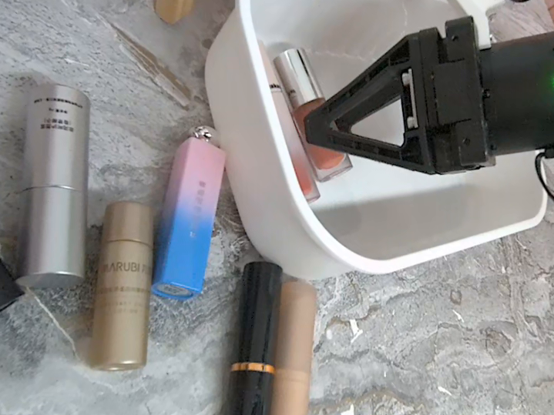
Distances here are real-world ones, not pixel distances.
From point (500, 340), how far is point (327, 387)? A rough figure will do. Reply in plain English.
The direct distance between point (500, 340) and point (327, 387) works out to 169 mm.
Is point (292, 75) at a shallower depth than point (169, 249)?
nope
Where along the depth axis is point (258, 333), counting from the camera? A rough figure will do. Reply in plain English.
The depth at point (258, 333) is 244 mm.
distance from point (169, 249) to point (258, 333)? A rough figure will do. Reply in plain English.
The actual distance between point (169, 249) and point (258, 333) is close to 54 mm.
How much farther from the viewer is point (378, 291) than point (240, 352)? A rough figure will do. Reply in plain English.
The camera's distance to point (378, 291) is greater than its distance to point (240, 352) by 74 mm.
